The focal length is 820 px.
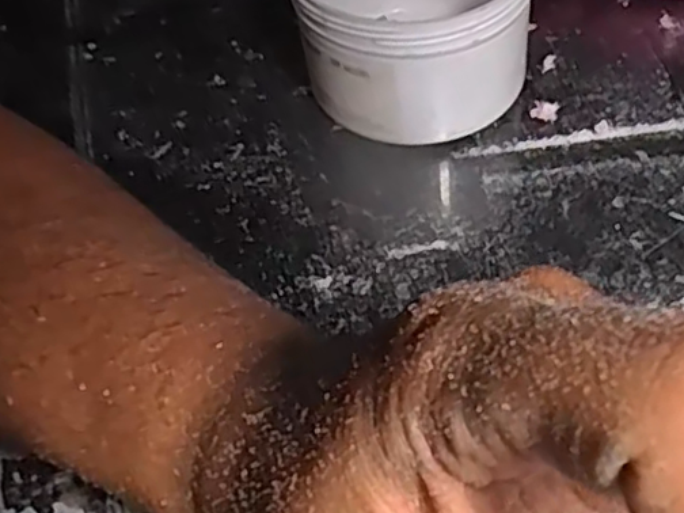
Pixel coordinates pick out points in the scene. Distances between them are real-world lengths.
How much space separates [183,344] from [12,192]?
0.253 ft

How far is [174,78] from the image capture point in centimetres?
35.7

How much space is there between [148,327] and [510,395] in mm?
121

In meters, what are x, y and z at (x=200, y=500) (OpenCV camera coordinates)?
(-0.027, 0.047, 0.168)

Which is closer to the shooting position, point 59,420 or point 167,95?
point 59,420

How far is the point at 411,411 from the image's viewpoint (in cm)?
10.8

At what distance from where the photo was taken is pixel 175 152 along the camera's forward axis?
331mm

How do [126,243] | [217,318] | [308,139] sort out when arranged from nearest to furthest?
[217,318], [126,243], [308,139]

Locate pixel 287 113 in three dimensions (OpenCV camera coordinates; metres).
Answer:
(-0.021, -0.059, 0.338)

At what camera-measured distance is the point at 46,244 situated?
8.77 inches

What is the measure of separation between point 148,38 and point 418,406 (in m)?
0.308

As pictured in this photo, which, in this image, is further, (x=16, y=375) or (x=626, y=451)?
(x=16, y=375)

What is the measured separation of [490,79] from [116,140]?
14.9cm

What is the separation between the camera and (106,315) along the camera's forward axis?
201 millimetres

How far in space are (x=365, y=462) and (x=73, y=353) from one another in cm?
10.3

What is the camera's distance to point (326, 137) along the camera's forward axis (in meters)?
0.325

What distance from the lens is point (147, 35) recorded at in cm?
37.8

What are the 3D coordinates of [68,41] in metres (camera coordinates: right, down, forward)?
(-0.118, -0.095, 0.382)

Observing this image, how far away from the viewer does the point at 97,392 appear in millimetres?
192

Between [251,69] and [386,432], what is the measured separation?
0.885 ft

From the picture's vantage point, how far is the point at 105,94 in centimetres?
35.8

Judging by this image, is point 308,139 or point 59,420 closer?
point 59,420

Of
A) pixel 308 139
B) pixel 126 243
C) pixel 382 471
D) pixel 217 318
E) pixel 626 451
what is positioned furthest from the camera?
pixel 308 139
